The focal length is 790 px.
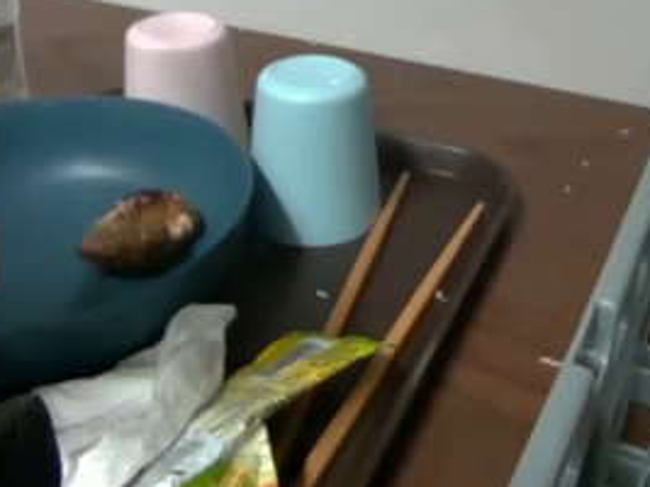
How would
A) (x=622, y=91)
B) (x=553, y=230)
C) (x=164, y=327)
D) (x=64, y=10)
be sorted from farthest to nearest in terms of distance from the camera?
(x=64, y=10)
(x=622, y=91)
(x=553, y=230)
(x=164, y=327)

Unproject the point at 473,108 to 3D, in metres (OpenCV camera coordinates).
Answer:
(0.111, -0.101, 0.576)

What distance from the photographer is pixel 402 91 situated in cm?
60.2

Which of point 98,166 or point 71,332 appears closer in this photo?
point 71,332

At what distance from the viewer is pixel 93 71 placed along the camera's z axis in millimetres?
633

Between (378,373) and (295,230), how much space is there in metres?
0.109

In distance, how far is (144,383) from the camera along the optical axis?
294 mm

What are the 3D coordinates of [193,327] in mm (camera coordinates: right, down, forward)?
(-47, 30, 310)

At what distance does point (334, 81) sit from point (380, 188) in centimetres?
9.0

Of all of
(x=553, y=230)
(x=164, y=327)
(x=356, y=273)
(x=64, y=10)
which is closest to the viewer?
(x=164, y=327)

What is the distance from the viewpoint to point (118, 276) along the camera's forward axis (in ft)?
1.328

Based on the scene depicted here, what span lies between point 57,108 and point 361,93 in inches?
6.93

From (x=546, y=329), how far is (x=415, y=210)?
0.113 m

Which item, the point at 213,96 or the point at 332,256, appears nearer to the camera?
the point at 332,256

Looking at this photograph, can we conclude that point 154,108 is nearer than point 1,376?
No

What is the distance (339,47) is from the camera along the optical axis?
67.8 centimetres

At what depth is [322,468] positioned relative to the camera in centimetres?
30.5

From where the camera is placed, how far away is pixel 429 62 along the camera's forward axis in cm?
64.6

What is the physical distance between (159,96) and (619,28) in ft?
1.102

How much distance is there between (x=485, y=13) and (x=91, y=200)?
329 mm

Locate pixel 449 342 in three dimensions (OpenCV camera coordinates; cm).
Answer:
(5.8, 4.5, 36.8)

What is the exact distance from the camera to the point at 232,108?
47.8cm

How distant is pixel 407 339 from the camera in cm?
36.1
